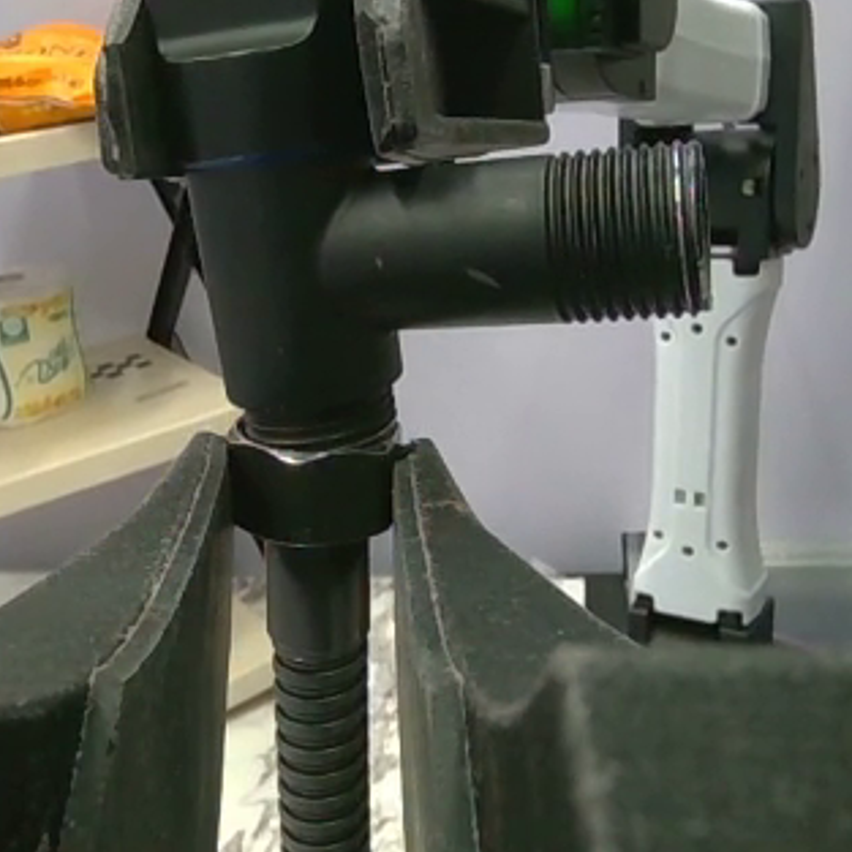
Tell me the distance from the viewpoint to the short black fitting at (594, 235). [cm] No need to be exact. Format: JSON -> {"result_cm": 12}
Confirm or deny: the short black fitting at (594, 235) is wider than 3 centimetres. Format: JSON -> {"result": false}
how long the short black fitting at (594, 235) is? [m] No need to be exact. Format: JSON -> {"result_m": 0.04}
